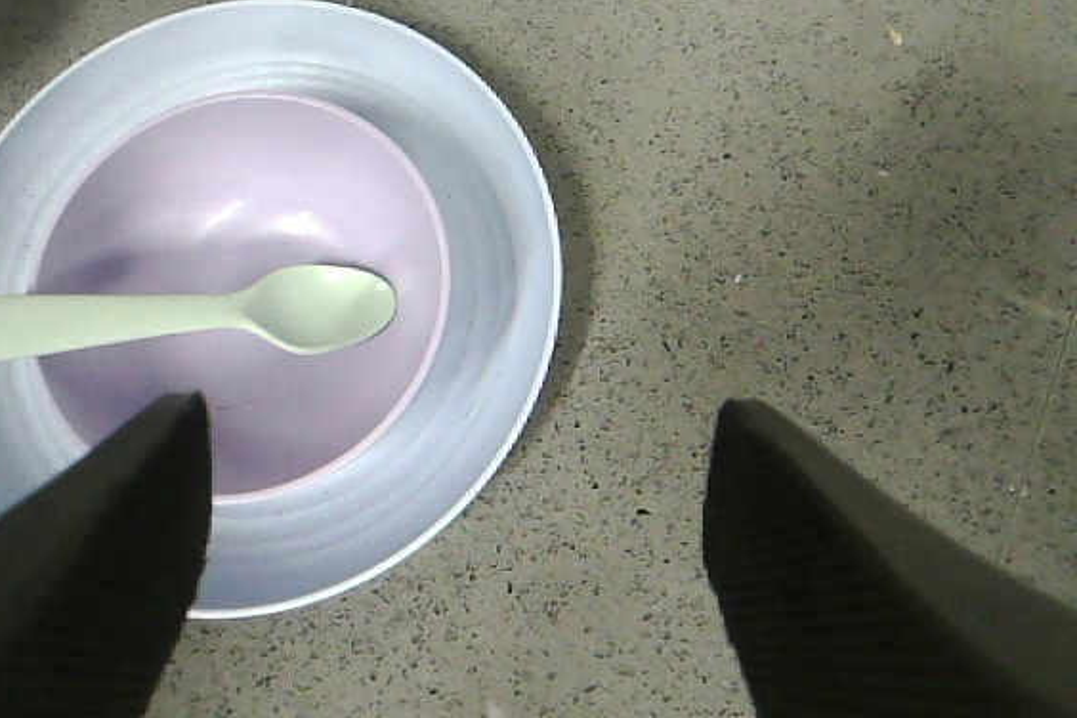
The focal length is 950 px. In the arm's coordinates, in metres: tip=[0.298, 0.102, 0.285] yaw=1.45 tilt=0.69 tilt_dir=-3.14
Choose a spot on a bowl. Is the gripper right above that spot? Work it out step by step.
Bowl: pixel (298, 537)
Where the gripper would land: (520, 506)
Error right in the image ~ -0.073 m
Error up in the image ~ -0.011 m
Image right, in the arm's axes = (cos(yaw), sin(yaw)) = (cos(1.45), sin(1.45)) = (0.121, 0.993)
Image up, in the arm's axes = (-sin(yaw), cos(yaw)) = (-0.993, 0.121)
Move = error right * image right + error up * image up = -0.073 * (0.121, 0.993) + (-0.011) * (-0.993, 0.121) = (0.002, -0.074) m
Target = tip + move = (0.298, 0.102) + (0.002, -0.074) = (0.300, 0.028) m
Length of the move = sqrt(0.002**2 + (-0.074)**2) = 0.074 m
Lined up (within 0.02 m)? 0.074 >= 0.02, so no
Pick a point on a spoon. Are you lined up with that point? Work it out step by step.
Spoon: pixel (316, 308)
Where the gripper would land: (520, 506)
Error right in the image ~ -0.071 m
Error up in the image ~ 0.066 m
Image right, in the arm's axes = (cos(yaw), sin(yaw)) = (cos(1.45), sin(1.45)) = (0.121, 0.993)
Image up, in the arm's axes = (-sin(yaw), cos(yaw)) = (-0.993, 0.121)
Move = error right * image right + error up * image up = -0.071 * (0.121, 0.993) + 0.066 * (-0.993, 0.121) = (-0.074, -0.063) m
Target = tip + move = (0.298, 0.102) + (-0.074, -0.063) = (0.224, 0.039) m
Length of the move = sqrt((-0.074)**2 + (-0.063)**2) = 0.097 m
Lined up (within 0.02 m)? 0.097 >= 0.02, so no
